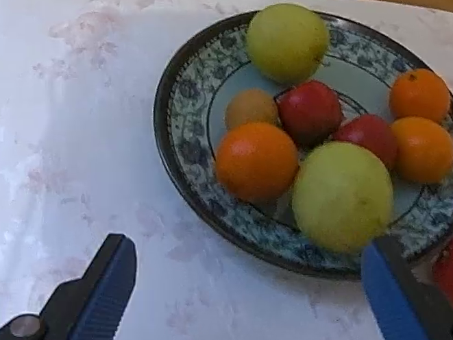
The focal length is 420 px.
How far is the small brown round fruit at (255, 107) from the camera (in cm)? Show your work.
True span ≈ 2.4 cm
Opposite edges: (225, 110), (275, 106)
Span in pixels = √((275 - 225)² + (110 - 106)²) = 50 px
Depth = focal length · true span / span in pixels = 420 · 2.4 / 50 = 20.2 cm
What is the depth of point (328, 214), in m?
0.15
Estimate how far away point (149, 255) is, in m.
0.17
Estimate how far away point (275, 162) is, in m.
0.17
